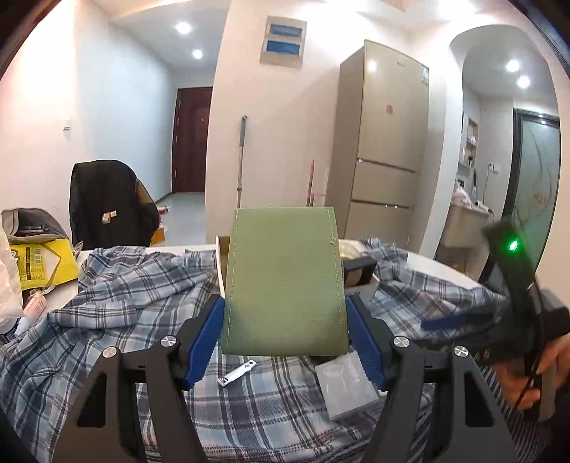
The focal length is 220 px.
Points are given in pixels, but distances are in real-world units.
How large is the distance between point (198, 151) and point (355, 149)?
347.6 cm

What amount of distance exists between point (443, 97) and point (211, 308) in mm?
1967

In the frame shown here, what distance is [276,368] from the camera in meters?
0.207

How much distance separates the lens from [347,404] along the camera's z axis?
0.494ft

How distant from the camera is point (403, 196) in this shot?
1.269 meters

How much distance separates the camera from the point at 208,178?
151.7 cm

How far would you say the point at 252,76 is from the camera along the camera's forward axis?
1264 mm

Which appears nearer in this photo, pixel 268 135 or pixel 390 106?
pixel 390 106

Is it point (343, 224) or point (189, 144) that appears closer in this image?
point (343, 224)

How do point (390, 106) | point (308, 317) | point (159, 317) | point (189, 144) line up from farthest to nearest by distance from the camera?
1. point (189, 144)
2. point (390, 106)
3. point (159, 317)
4. point (308, 317)

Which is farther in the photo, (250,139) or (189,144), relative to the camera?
(189,144)

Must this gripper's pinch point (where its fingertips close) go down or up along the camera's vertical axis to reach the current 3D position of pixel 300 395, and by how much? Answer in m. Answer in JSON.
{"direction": "down", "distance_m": 0.119}

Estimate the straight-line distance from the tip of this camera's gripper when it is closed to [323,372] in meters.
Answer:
0.117

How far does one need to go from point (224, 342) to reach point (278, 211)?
0.293ft

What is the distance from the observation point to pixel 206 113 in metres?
3.448

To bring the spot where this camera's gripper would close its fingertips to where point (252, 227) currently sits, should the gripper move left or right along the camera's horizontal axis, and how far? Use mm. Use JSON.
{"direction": "left", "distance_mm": 21}

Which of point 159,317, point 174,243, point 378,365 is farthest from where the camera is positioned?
point 174,243

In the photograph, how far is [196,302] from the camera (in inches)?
10.75

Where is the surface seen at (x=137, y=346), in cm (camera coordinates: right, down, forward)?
(-17.4, 12.5, 19.2)

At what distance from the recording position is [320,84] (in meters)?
1.346

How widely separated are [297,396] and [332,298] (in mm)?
136

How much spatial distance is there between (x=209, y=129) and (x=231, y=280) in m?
1.591

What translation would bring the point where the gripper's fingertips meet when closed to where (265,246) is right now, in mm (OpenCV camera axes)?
(-11, -31, 4)

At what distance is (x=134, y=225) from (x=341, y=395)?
1.381 meters

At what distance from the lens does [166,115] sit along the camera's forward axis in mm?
2988

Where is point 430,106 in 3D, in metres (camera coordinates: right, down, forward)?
(1.192, -1.098, 1.246)

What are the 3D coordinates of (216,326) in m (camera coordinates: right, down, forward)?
(-0.034, 0.042, 0.099)
